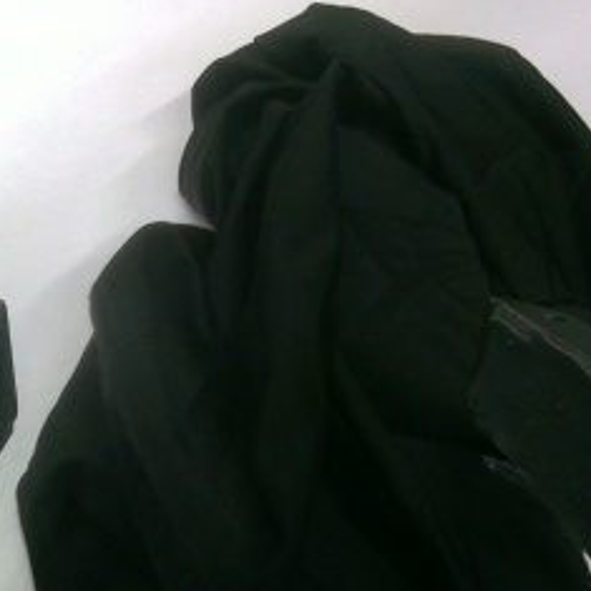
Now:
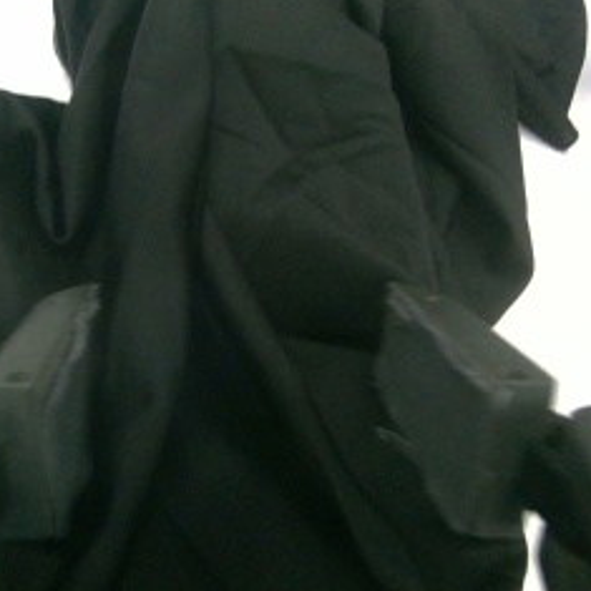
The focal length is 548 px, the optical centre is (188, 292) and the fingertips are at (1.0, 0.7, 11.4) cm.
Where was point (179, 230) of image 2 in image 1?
[317, 349]
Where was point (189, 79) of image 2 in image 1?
[321, 228]
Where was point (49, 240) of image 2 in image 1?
[207, 344]
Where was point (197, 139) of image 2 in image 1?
[329, 272]
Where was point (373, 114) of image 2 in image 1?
[453, 249]
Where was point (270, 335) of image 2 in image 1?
[386, 434]
